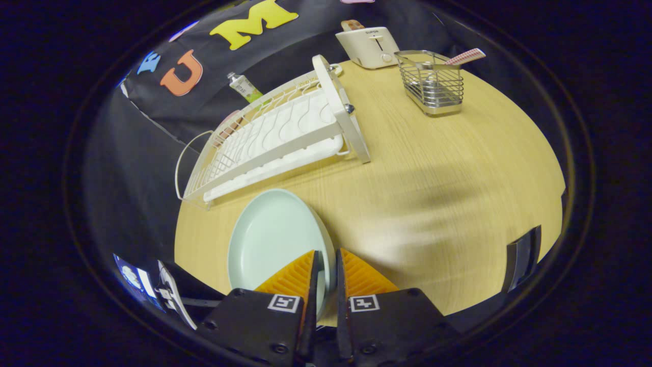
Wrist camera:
Prompt: how far the white dish rack seen at column 275, row 140 from point column 415, row 143
(in cm)
Response: 24.6 centimetres.

Prompt: What is the depth value of point column 356, row 239 in cm?
Response: 14.9 centimetres.

Prompt: Any idea how far point column 356, row 239 is from the small tube seen at column 244, row 86 in cm?
Response: 56.3 centimetres.

Prompt: How far from the camera would you say the small tube seen at column 244, row 86 is in cm?
Response: 36.6 centimetres.

Prompt: What's the distance to the white dish rack seen at column 275, row 140 from the camera position in cm?
Response: 29.3 centimetres.

Prompt: Depth of point column 458, row 257 from the viewer in cm?
Response: 9.9 centimetres.

Prompt: Are the camera and point column 218, row 194 separated by more than 50 centimetres? (Y/N)
Response: N.

